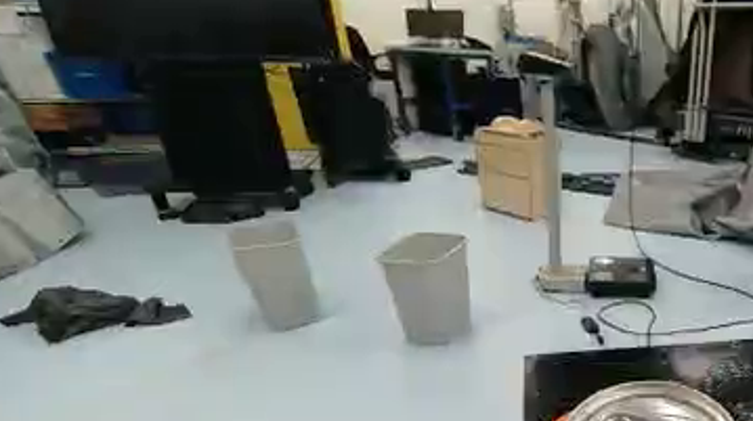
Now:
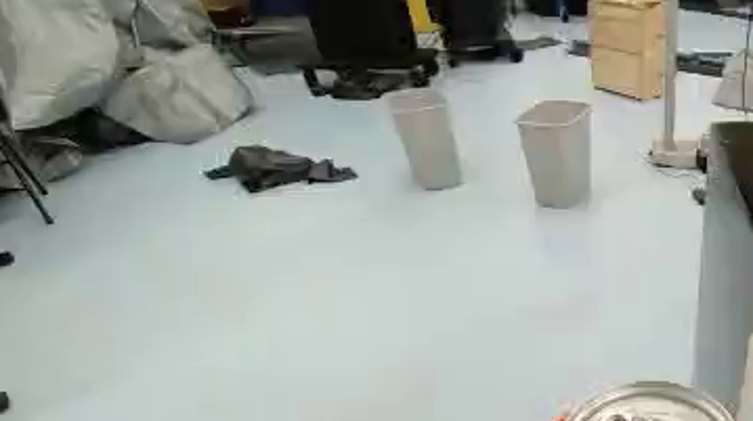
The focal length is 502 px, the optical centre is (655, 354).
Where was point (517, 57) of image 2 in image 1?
[403, 176]
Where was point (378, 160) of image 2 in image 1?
[218, 298]
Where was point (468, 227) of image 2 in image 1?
[320, 374]
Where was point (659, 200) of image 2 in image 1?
[547, 327]
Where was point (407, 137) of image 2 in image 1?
[252, 275]
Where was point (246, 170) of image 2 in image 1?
[47, 316]
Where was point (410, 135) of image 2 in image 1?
[255, 273]
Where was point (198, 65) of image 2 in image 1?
[13, 195]
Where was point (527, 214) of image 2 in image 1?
[395, 351]
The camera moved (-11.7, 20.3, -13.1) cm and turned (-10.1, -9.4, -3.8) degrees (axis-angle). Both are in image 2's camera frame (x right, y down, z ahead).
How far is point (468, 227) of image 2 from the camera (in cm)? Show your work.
In image 1: (320, 374)
Lens distortion: small
With the camera's turn undone = (320, 374) rotated by (10.1, 9.4, 3.8) degrees = (427, 269)
Parallax in y = 269 − 227 = 42 px
Pixels from centre = 269 − 354 = -85 px
Depth = (focal length × move down − pixels from centre × move ahead) ÷ parallax = (502 × 20.3 − (-85) × (-13.1)) ÷ 42 = (10190.6 − 1113.5) ÷ 42 = 9077.1 ÷ 42 = 216.1 cm
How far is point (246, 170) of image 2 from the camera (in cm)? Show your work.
In image 1: (47, 316)
Lens distortion: too large to triangulate
Depth ≈ 233.8 cm
